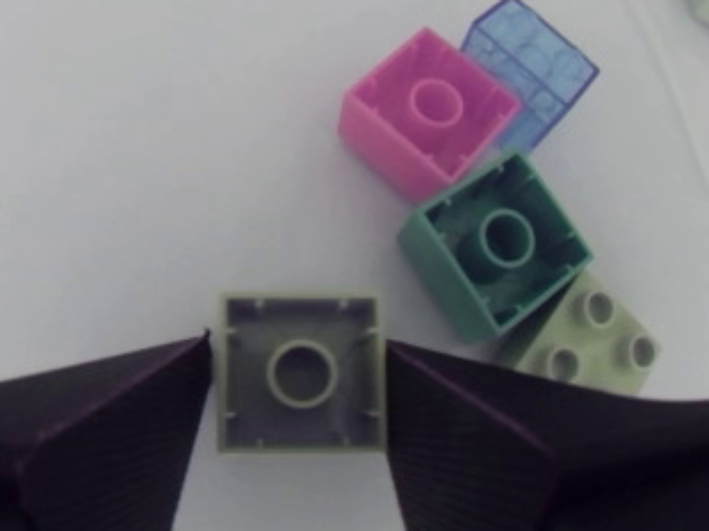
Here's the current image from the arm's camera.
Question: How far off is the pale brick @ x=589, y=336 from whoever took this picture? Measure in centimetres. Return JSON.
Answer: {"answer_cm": 10.8}

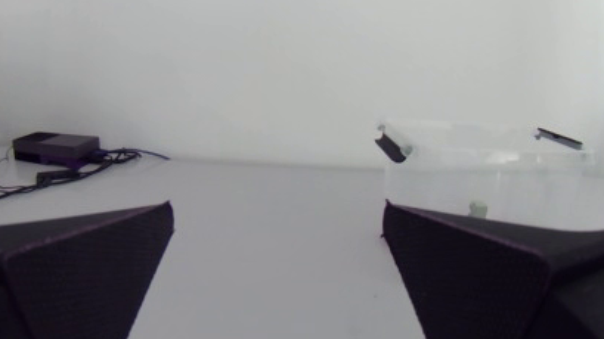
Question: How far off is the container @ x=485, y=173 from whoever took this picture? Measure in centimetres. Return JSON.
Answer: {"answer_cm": 31.3}

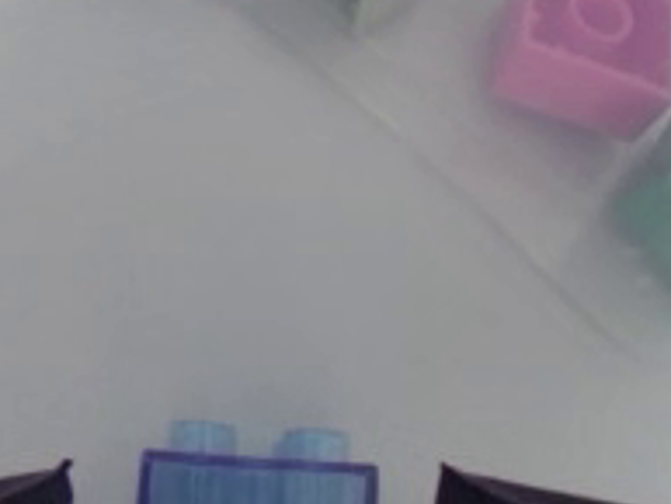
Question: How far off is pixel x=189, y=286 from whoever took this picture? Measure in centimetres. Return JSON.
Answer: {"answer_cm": 13.7}

